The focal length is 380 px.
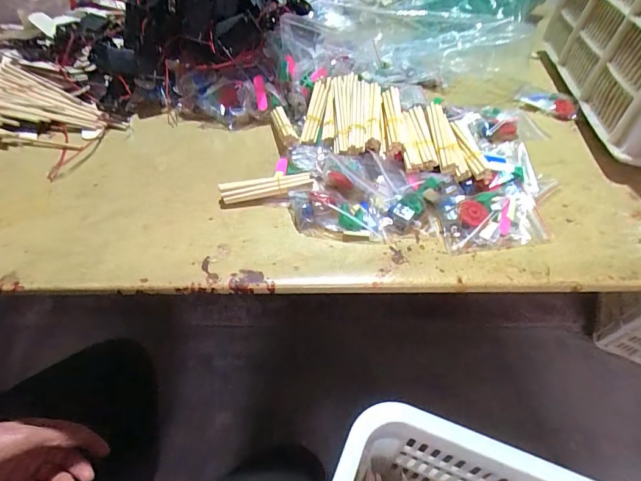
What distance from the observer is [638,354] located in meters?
1.001

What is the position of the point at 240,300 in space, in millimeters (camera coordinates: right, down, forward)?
(-230, 175, 1119)

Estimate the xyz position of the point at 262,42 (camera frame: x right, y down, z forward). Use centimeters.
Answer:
(-8.2, -28.5, 55.3)

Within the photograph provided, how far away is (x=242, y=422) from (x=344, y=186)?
2.549 feet

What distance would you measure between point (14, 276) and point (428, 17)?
2.162 ft

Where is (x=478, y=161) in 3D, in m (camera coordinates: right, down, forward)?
(0.189, -0.094, 0.449)

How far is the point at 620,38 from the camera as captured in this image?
49.4 cm

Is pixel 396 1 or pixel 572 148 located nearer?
pixel 572 148

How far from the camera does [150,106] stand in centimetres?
57.4

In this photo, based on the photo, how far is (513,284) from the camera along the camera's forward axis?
0.359 m

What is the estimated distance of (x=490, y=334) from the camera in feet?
3.575

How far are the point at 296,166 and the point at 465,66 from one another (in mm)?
416

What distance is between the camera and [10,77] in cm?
55.8

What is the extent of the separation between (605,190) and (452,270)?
0.836 feet

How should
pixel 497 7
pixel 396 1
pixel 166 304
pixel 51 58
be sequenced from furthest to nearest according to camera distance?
pixel 166 304, pixel 396 1, pixel 497 7, pixel 51 58

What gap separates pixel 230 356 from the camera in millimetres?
1065

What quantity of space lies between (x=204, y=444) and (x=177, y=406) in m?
0.114

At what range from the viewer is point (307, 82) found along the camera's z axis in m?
0.517

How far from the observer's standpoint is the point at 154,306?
1083 millimetres

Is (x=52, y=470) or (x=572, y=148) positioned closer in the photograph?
(x=52, y=470)

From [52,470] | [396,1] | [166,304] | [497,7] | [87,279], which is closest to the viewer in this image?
[87,279]

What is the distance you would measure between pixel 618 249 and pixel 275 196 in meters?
0.372

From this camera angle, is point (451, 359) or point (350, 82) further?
point (451, 359)
